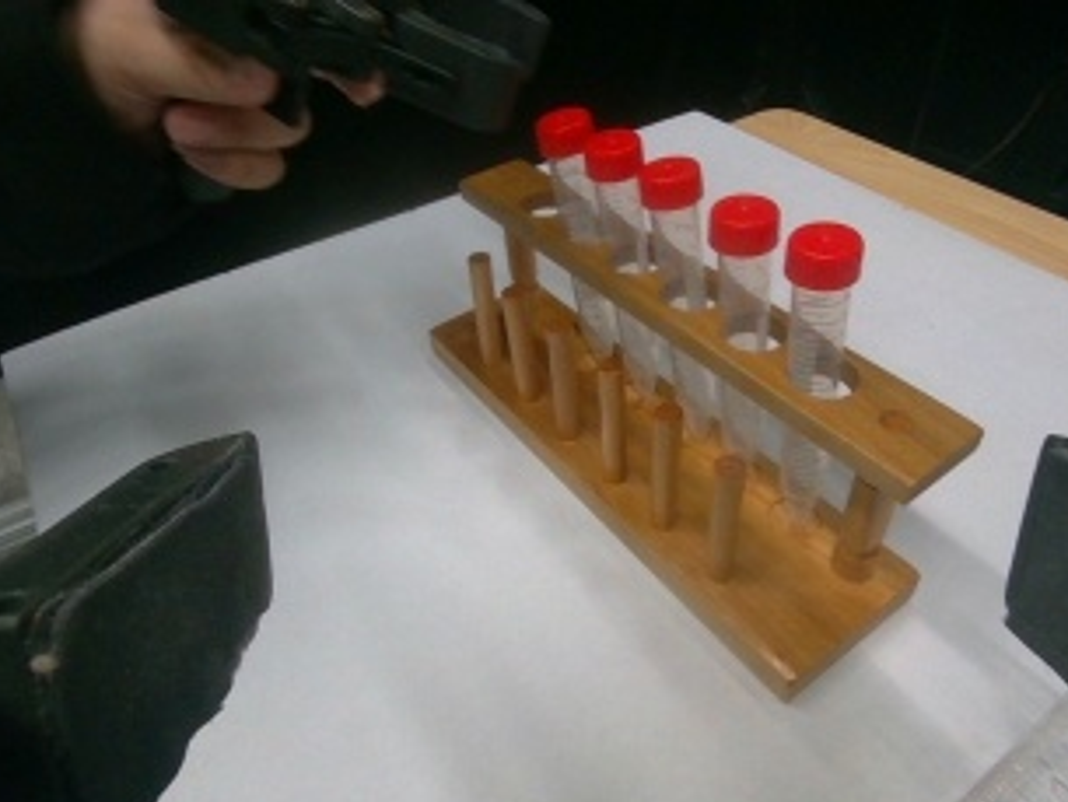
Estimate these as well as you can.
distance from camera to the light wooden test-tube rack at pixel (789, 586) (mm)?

266 millimetres

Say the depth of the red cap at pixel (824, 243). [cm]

21.0 centimetres

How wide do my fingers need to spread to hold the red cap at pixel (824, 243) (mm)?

19 millimetres

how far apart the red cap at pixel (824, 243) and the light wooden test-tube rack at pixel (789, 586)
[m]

0.121 metres

